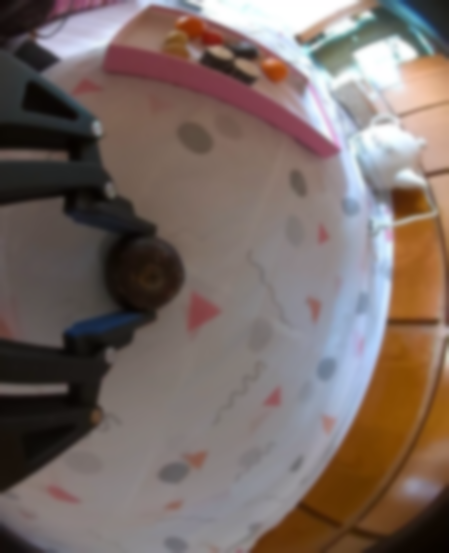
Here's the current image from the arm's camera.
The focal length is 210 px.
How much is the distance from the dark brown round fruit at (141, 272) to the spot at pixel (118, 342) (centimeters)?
About 3.7 centimetres apart.

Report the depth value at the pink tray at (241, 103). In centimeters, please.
15.8 centimetres or so.

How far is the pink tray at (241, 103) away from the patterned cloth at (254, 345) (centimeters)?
approx 22.5 centimetres

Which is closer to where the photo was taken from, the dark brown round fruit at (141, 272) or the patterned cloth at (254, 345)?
The dark brown round fruit.

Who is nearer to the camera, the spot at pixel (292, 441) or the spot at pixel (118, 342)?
The spot at pixel (118, 342) is the nearer one.

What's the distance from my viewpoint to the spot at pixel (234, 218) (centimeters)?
The spot at pixel (234, 218) sits about 15.7 centimetres away.

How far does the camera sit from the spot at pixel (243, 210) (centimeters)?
Approximately 16.1 centimetres.

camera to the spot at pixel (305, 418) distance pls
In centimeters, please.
The depth is 19.1 centimetres.

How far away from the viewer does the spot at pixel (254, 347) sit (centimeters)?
That's 16.5 centimetres.

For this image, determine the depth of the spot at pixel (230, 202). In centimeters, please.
Looks like 15.6 centimetres.

